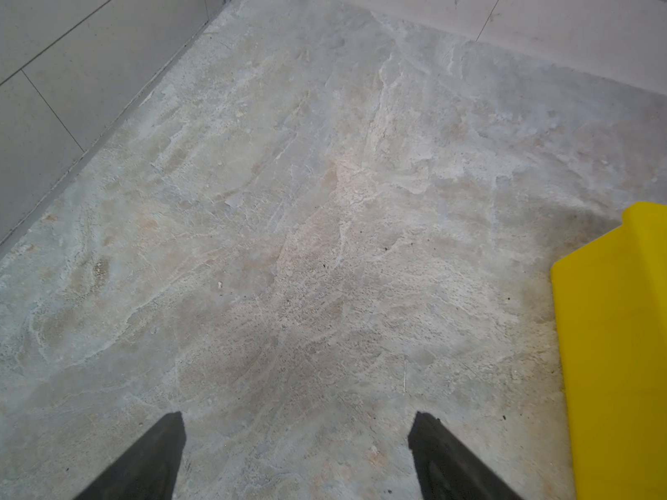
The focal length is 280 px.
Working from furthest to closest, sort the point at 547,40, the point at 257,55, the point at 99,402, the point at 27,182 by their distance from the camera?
the point at 547,40 > the point at 257,55 > the point at 27,182 > the point at 99,402

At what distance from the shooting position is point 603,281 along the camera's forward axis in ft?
0.70

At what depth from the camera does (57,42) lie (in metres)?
0.23

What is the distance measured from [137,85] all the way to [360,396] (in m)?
0.40

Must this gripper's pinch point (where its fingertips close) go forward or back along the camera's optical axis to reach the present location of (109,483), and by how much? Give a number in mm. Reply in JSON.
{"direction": "back", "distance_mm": 36}

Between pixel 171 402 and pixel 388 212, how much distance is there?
0.22 m

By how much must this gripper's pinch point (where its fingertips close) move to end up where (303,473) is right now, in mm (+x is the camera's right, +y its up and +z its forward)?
(-8, -77, 77)

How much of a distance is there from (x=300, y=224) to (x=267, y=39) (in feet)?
0.86

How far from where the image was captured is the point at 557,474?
197mm

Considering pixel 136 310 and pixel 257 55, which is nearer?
pixel 136 310

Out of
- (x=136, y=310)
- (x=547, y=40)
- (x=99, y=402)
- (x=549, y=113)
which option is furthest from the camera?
(x=547, y=40)

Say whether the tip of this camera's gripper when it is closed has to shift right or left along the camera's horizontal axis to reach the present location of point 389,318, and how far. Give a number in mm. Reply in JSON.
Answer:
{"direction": "right", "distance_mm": 53}

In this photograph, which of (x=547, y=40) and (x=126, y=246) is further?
(x=547, y=40)

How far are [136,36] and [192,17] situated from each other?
0.309 ft

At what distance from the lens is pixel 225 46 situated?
0.34 m

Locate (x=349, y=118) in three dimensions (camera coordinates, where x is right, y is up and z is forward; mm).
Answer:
(16, 134, 313)

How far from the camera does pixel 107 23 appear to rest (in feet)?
0.89

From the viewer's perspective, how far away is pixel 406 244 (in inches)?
10.00

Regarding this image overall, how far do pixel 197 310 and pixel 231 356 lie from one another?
42mm

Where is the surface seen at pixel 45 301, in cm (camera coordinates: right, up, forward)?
(-21.1, -3.5, 18.2)

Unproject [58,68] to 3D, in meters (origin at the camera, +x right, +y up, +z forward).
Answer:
(-0.256, 0.159, 0.238)

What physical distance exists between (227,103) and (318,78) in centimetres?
11.1

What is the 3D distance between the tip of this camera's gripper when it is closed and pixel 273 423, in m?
0.10

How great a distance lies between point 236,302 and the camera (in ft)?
0.68

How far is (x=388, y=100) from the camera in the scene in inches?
13.21

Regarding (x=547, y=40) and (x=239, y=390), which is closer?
(x=239, y=390)

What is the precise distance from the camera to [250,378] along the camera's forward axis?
7.35 inches
